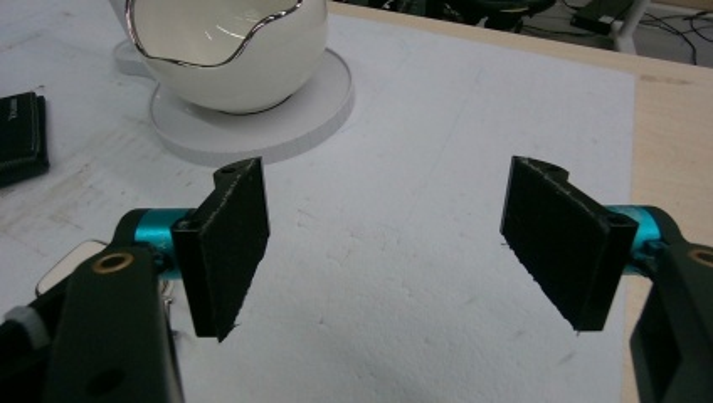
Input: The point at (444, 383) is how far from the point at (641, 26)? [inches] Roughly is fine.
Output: 88
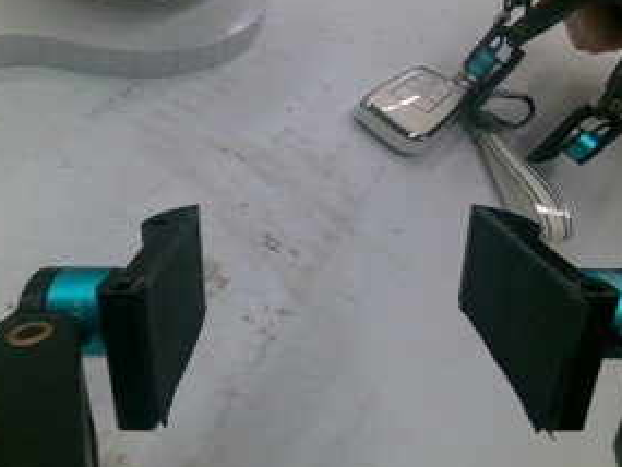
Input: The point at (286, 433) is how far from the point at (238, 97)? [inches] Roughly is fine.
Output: 6
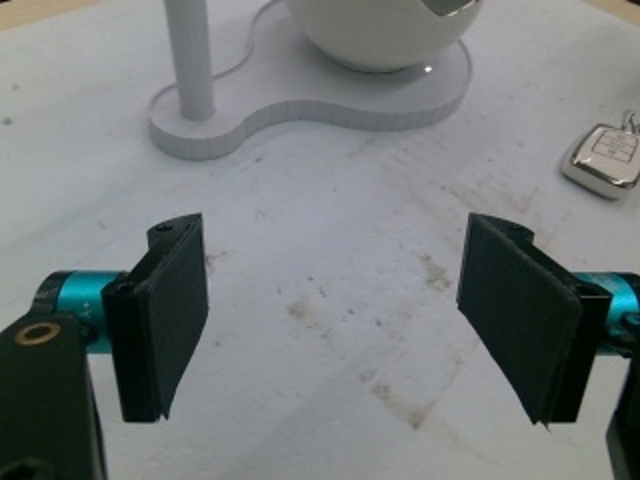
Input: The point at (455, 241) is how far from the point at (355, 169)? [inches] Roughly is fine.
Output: 3
